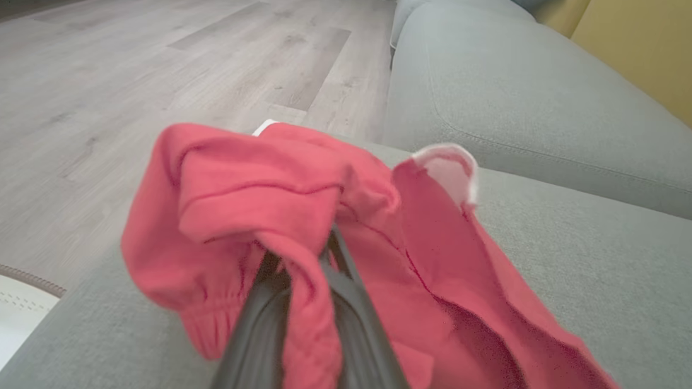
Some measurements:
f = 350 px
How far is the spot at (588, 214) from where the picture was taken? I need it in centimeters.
34.5 cm from the camera.
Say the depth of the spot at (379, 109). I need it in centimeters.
Roughly 136.0 cm.
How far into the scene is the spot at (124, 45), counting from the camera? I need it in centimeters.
Around 137.5 cm.
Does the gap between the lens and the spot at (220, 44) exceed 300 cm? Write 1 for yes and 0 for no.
0
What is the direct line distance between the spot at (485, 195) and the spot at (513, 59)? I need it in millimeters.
My estimate is 587 mm.
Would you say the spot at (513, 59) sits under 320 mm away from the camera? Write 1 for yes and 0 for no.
0
